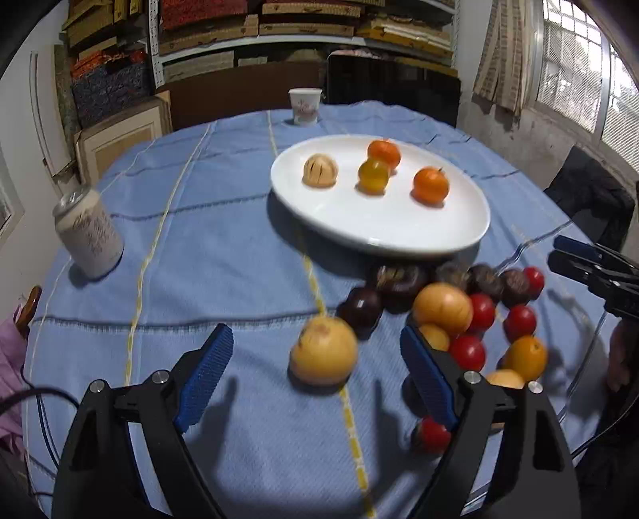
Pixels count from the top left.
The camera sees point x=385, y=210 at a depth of 0.26 m.
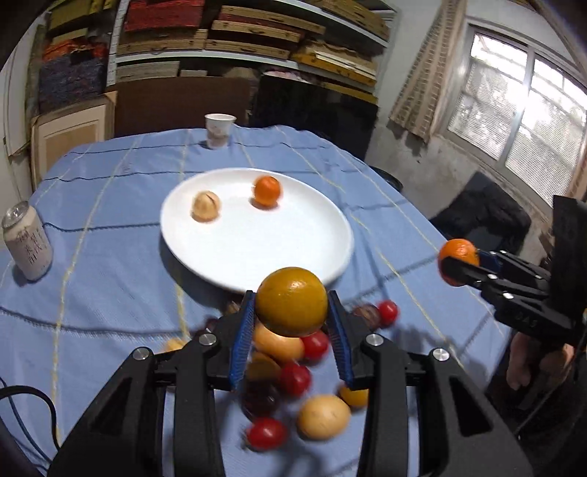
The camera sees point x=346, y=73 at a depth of 1.28 m.
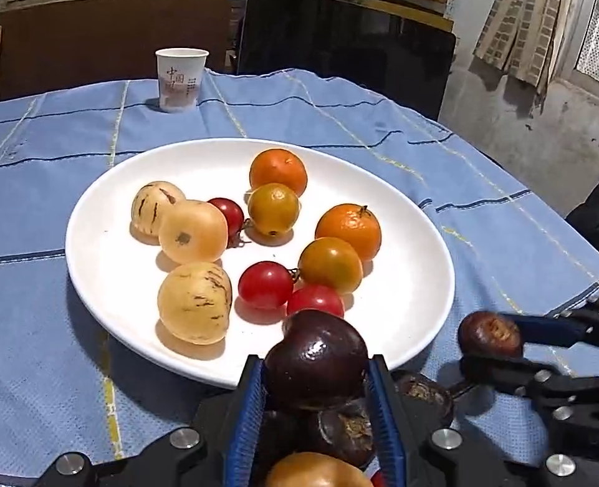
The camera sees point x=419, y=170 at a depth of 0.46 m.
